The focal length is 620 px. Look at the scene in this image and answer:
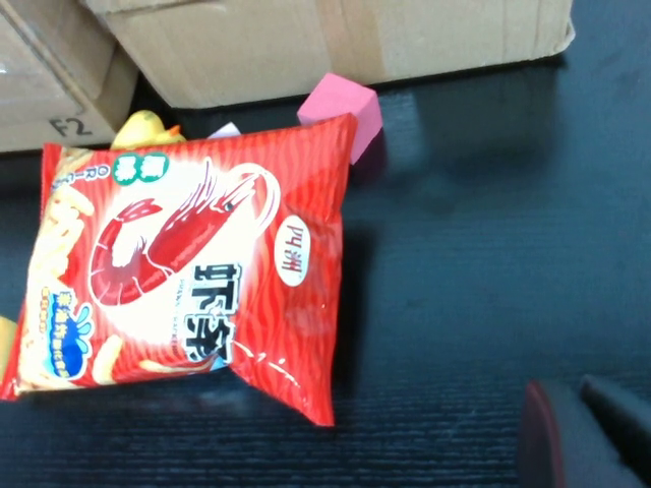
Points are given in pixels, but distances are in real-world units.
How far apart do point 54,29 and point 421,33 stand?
0.221 meters

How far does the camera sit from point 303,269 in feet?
1.002

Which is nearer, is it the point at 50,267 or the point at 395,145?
the point at 50,267

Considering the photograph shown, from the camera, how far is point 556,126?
37.8 cm

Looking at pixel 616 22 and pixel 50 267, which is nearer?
pixel 50 267

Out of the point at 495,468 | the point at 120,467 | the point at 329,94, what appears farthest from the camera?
the point at 329,94

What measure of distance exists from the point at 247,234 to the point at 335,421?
111 mm

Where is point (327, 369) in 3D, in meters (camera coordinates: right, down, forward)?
(0.002, 0.056, 0.307)

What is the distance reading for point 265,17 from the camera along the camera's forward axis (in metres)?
0.374

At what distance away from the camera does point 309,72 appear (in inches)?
16.33

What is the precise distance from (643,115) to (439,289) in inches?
6.34

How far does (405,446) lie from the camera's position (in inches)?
12.37

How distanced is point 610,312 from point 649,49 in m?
0.181

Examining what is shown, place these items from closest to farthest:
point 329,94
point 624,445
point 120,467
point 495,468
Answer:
1. point 624,445
2. point 495,468
3. point 120,467
4. point 329,94

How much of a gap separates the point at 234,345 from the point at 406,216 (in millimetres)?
140

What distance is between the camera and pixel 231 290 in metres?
0.298

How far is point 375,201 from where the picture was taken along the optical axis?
1.260ft

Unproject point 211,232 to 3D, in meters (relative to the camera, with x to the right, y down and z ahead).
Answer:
(-0.057, -0.013, 0.310)

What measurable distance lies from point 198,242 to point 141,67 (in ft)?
0.560

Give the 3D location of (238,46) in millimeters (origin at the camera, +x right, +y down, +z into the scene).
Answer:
(-54, -135, 394)

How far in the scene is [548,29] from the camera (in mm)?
380

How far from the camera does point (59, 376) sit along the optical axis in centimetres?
34.2
